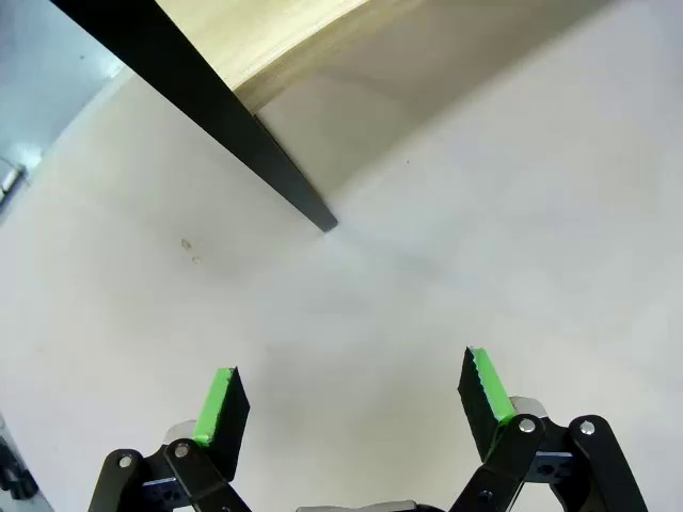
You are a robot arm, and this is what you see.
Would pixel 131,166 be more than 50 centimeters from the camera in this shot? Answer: no
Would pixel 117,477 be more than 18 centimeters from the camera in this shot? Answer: no
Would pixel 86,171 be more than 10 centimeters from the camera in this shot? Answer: yes
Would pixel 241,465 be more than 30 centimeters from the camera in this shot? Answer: no
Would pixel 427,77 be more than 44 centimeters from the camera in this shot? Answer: no
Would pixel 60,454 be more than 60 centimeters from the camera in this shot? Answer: no
